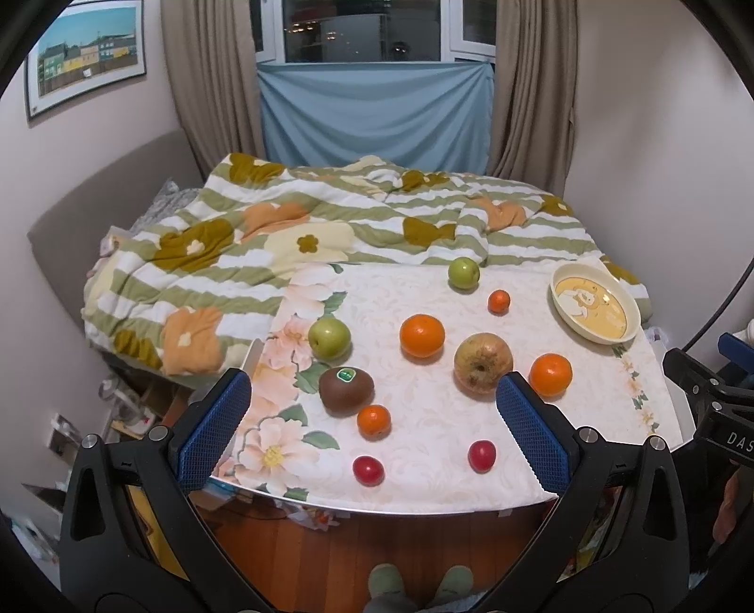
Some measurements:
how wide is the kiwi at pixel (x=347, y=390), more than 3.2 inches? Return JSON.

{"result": false}

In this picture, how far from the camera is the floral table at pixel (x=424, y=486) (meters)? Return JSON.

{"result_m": 0.249}

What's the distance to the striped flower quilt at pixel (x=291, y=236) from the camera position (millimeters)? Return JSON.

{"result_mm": 873}

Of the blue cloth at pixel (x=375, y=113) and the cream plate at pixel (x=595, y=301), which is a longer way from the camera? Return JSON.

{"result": "blue cloth"}

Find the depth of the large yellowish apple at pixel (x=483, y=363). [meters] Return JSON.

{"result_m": 0.303}

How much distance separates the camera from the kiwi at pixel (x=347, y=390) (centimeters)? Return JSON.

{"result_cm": 30.5}

